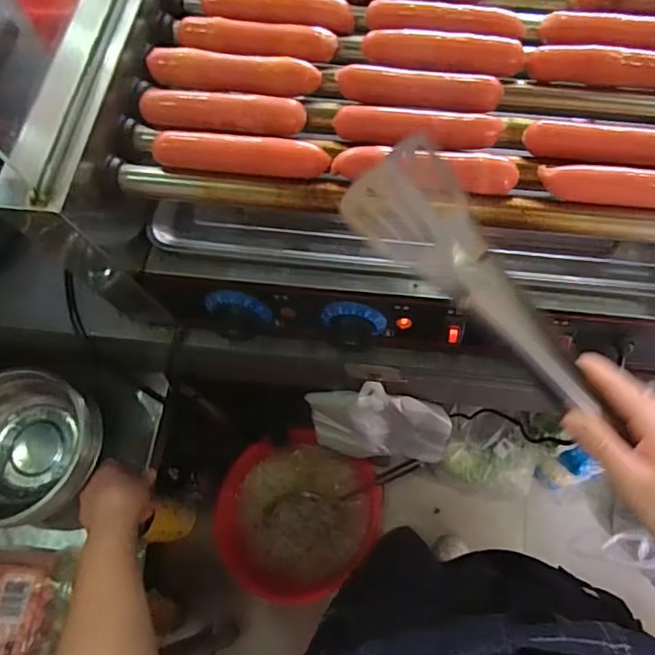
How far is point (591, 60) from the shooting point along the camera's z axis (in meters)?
0.391

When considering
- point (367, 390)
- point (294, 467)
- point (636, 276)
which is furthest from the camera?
point (294, 467)

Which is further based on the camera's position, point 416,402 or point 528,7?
point 416,402

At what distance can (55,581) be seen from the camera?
0.614 metres

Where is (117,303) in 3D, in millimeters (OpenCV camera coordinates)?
(-200, -24, 571)

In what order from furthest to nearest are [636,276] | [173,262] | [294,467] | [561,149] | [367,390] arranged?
[294,467]
[367,390]
[173,262]
[636,276]
[561,149]

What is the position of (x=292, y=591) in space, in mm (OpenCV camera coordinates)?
(-59, 518, 1090)

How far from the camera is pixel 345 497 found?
1114 millimetres

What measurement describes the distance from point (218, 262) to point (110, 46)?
0.570 ft

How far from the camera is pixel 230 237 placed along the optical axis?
1.579 feet

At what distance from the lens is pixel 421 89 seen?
403mm

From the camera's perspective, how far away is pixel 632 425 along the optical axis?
30.9 centimetres

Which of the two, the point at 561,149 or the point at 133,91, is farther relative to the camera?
the point at 133,91

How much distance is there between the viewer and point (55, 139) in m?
0.397

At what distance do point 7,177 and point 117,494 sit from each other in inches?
12.40

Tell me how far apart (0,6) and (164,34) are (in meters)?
0.187

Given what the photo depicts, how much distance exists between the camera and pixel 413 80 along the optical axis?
40.1 centimetres

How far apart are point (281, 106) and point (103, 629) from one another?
1.330 feet

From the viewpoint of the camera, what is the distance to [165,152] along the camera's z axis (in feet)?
1.354

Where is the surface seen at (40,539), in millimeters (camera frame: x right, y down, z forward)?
(-308, 233, 654)

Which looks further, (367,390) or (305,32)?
(367,390)

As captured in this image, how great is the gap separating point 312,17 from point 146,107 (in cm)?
14.8

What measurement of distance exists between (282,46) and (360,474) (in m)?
0.857
